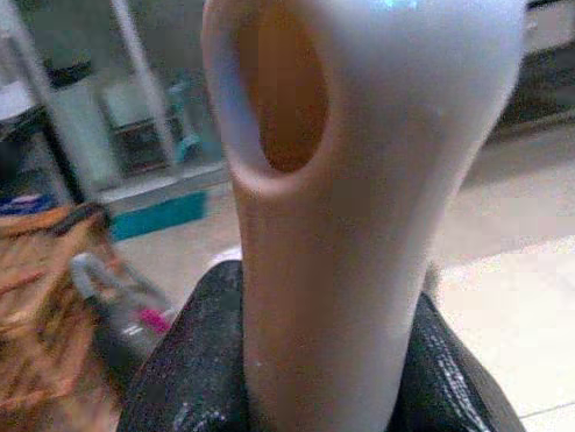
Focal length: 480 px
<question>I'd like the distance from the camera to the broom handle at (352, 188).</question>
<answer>about 5.4 centimeters</answer>
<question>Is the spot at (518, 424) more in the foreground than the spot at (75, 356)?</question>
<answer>yes</answer>
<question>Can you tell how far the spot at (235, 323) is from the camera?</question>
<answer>about 6.7 centimeters</answer>
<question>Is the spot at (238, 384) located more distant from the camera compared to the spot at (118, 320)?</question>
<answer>no</answer>
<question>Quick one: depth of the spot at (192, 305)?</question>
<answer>about 7.6 centimeters</answer>
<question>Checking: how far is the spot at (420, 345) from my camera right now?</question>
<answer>about 6.6 centimeters</answer>
